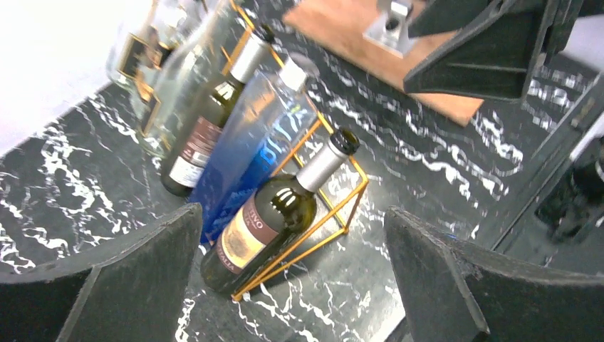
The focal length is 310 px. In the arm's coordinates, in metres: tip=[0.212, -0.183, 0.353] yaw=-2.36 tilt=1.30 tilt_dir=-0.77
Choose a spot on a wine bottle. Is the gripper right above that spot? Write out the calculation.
Wine bottle: at (273, 217)
Going straight down, the gripper lands at: (303, 279)
Offset right in the picture ≈ -0.028 m
Offset up in the picture ≈ 0.047 m
Picture right, in the arm's axes = (cos(yaw), sin(yaw)) = (cos(-2.36), sin(-2.36)) = (-0.710, -0.704)
Picture up, in the arm's axes = (-sin(yaw), cos(yaw)) = (0.704, -0.710)
Move = offset right × picture right + offset up × picture up = -0.028 × (-0.710, -0.704) + 0.047 × (0.704, -0.710) = (0.053, -0.014) m
New position = tip + move = (0.212, -0.183) + (0.053, -0.014) = (0.265, -0.197) m
Length of the move = √(0.053² + (-0.014)²) = 0.055 m
Lined up (within 0.02 m)? 0.055 ≥ 0.02, so no
